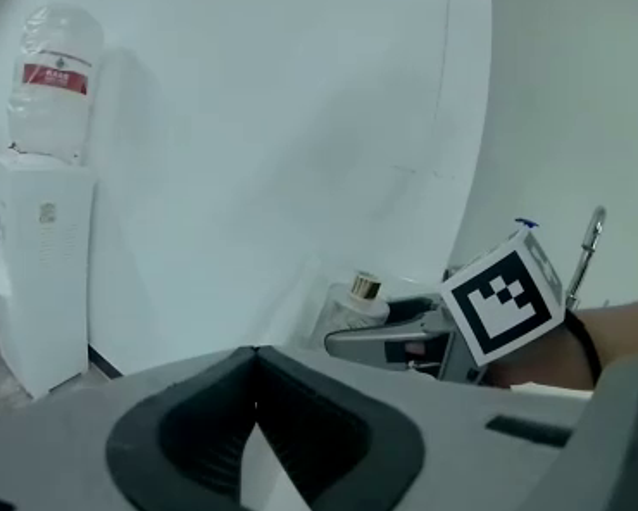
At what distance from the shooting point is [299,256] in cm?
55.9

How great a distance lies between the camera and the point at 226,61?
49.3 centimetres

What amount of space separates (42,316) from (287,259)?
82.7 centimetres

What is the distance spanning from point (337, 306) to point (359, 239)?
284 millimetres

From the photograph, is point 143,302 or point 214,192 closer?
point 214,192

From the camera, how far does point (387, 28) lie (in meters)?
0.430

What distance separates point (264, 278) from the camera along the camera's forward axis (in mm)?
583

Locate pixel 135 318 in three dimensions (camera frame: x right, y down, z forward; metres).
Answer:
(-0.574, 0.223, 0.697)

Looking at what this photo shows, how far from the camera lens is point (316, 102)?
1.600 feet

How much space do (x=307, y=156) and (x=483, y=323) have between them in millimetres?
440

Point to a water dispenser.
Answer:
[43,230]

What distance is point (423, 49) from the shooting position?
0.431m

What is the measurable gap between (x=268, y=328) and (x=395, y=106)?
55.2cm

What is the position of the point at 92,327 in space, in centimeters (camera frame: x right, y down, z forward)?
(-86.2, 31.8, 76.9)

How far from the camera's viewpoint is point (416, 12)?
1.353 feet

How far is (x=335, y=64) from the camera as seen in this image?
0.464 metres

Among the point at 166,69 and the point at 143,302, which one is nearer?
the point at 166,69
